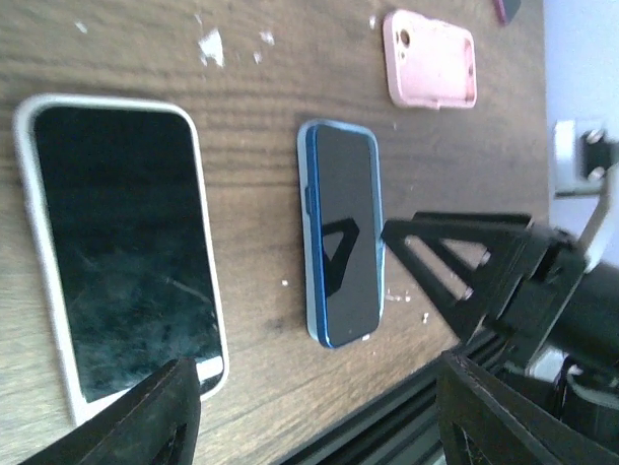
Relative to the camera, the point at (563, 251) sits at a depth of 18.6 cm.
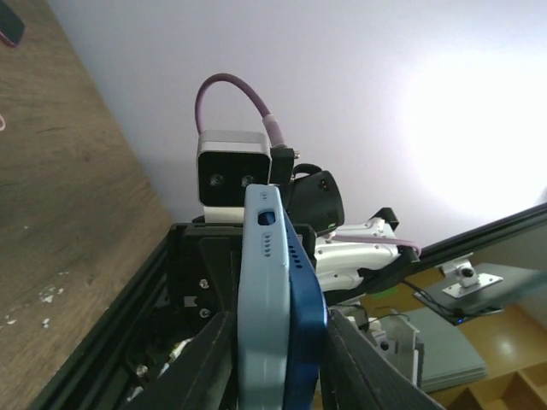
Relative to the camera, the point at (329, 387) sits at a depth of 8.3 cm.
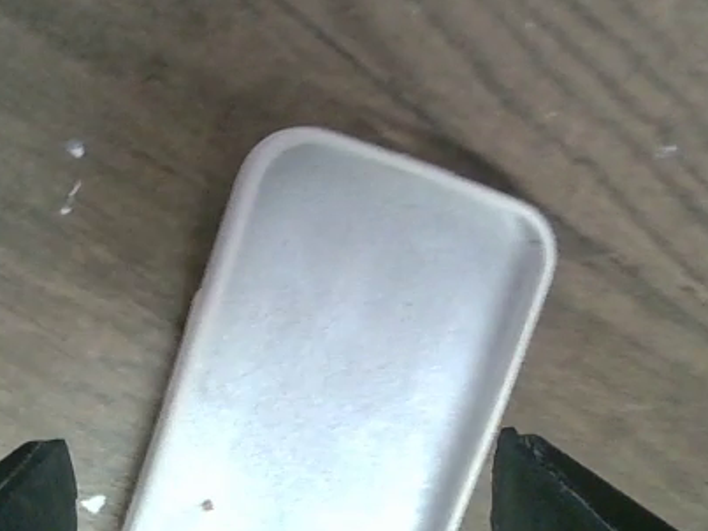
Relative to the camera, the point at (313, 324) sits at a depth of 16.2 cm.
